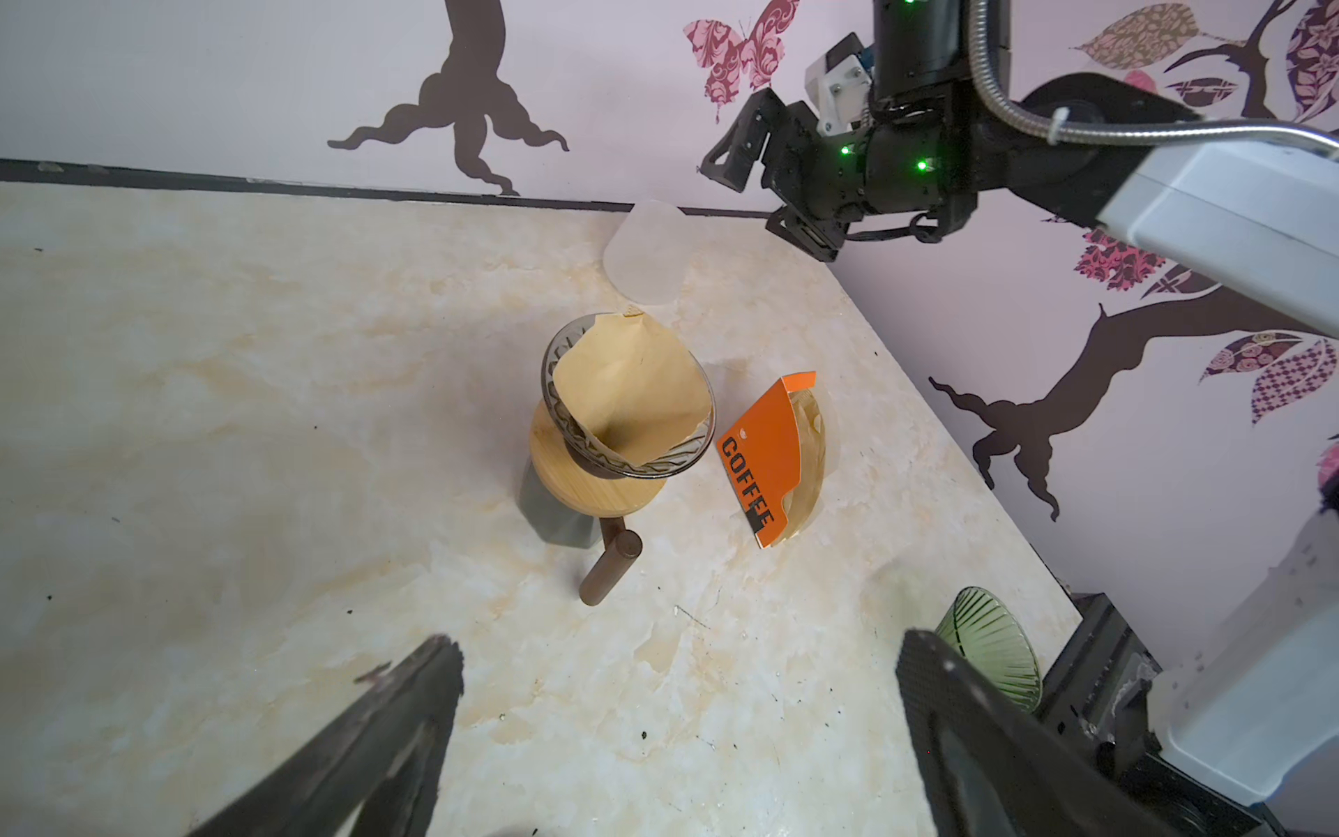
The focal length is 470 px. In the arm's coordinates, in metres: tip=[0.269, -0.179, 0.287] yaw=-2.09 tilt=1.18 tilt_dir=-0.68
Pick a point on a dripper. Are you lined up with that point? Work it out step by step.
Dripper: pixel (610, 460)
Where the gripper would land if it went straight down: (506, 762)
Error right in the picture ≈ 0.010 m
Error up in the picture ≈ 0.114 m
Picture right, in the arm's axes = (cos(yaw), sin(yaw)) = (cos(-2.09), sin(-2.09)) = (-0.496, -0.868)
Picture up, in the arm's axes = (-sin(yaw), cos(yaw)) = (0.868, -0.496)
Move = error right * picture right + error up * picture up = 0.010 * (-0.496, -0.868) + 0.114 * (0.868, -0.496) = (0.094, -0.065) m
New position = tip + move = (0.269, -0.179) + (0.094, -0.065) = (0.363, -0.244) m
Distance to move = sqrt(0.094^2 + (-0.065)^2) = 0.114 m
Lined up (within 0.02 m)? 0.114 >= 0.02, so no
